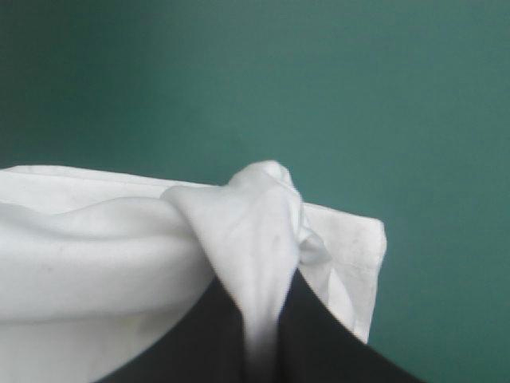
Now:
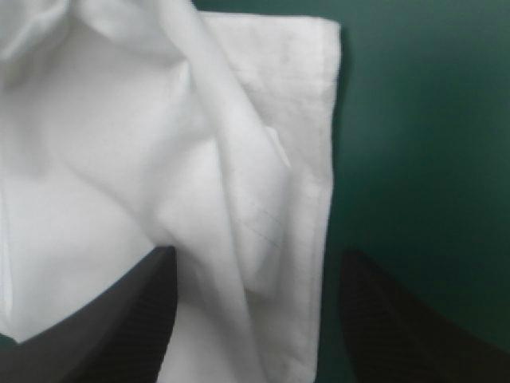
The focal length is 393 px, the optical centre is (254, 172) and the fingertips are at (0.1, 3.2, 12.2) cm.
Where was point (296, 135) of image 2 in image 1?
[352, 291]
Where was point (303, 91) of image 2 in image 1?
[365, 262]
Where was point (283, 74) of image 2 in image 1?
[350, 250]
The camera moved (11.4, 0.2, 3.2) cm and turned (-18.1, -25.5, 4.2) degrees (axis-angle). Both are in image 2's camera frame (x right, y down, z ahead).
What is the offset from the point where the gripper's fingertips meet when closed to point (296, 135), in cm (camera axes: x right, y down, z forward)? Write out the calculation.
In image 1: (352, 291)
Lens distortion: small
With the camera's turn undone = (352, 291) rotated by (18.1, 25.5, -4.2) degrees = (574, 158)
Parallax in x = 574 - 296 = 278 px
Pixels from centre = 574 - 254 = 320 px
Depth = (focal length * move right - pixels from centre * move ahead) / parallax = (393 * 11.4 - 320 * 3.2) / 278 = (4480.2 - 1024) / 278 = 3456.2 / 278 = 12.4 cm
Right of the camera = (x - centre x) * depth / focal length = (296 - 254) * 12.4 / 393 = 1.3 cm
Down from the camera = (y - centre y) * depth / focal length = (135 - 172) * 12.4 / 393 = -1.2 cm
Offset = (right, down, depth) - fingertips = (1.3, -1.2, 12.4) - (0.1, 3.2, 12.2) = (1.2, -4.4, 0.2) cm
Between the fingers? no
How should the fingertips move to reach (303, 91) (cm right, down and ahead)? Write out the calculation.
In image 1: (365, 262)
Lens distortion: small
With the camera's turn undone = (365, 262) rotated by (18.1, 25.5, -4.2) degrees = (598, 123)
Parallax in x = 598 - 303 = 295 px
Pixels from centre = 598 - 254 = 344 px
Depth = (focal length * move right - pixels from centre * move ahead) / parallax = (393 * 11.4 - 344 * 3.2) / 295 = (4480.2 - 1100.8) / 295 = 3379.4 / 295 = 11.5 cm
Right of the camera = (x - centre x) * depth / focal length = (303 - 254) * 11.5 / 393 = 1.4 cm
Down from the camera = (y - centre y) * depth / focal length = (91 - 172) * 11.5 / 393 = -2.4 cm
Offset = (right, down, depth) - fingertips = (1.4, -2.4, 11.5) - (0.1, 3.2, 12.2) = (1.3, -5.6, -0.7) cm
Between the fingers? no
